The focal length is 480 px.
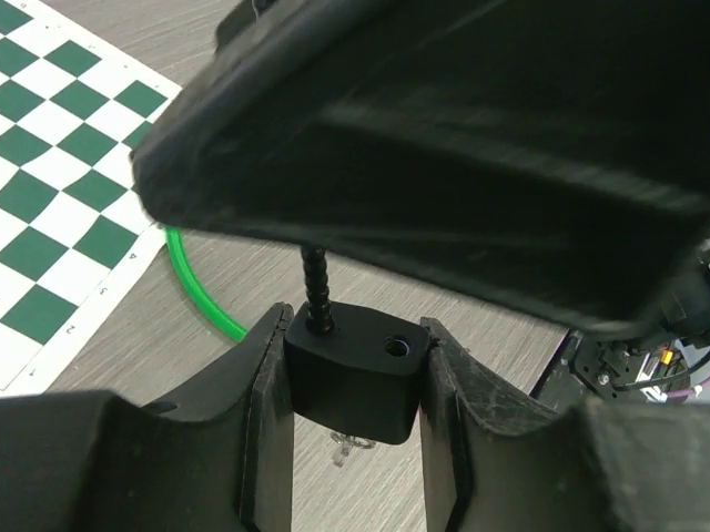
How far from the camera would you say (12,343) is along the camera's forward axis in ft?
1.158

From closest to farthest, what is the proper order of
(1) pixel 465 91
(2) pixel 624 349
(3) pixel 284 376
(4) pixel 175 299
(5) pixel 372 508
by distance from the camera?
(1) pixel 465 91
(3) pixel 284 376
(5) pixel 372 508
(4) pixel 175 299
(2) pixel 624 349

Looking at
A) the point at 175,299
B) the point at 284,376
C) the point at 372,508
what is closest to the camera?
the point at 284,376

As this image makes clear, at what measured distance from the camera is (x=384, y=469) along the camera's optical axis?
396mm

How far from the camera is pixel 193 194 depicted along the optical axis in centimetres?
7.0

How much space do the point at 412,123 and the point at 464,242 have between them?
0.020 meters

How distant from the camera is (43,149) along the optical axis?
42.5 centimetres

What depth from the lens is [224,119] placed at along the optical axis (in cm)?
6.1

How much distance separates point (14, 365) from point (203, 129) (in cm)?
37.2

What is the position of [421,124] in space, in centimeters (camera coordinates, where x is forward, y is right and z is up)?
(6.1, 0.8, 1.8)

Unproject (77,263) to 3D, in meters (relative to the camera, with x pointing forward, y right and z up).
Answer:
(0.392, -0.223, 0.002)

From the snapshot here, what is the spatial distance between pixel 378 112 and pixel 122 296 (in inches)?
15.10

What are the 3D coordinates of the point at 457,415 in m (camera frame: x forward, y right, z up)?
(0.080, 0.017, -0.025)

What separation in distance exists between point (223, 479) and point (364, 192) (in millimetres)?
42

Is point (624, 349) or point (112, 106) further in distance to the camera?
point (624, 349)

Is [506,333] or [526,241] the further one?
[506,333]

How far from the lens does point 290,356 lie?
112mm

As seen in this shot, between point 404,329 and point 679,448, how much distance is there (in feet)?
0.283

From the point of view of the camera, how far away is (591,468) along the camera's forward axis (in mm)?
31

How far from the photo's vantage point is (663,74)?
0.053 metres

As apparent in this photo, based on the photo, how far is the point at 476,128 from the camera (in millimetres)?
60

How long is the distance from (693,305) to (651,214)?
1.524 feet
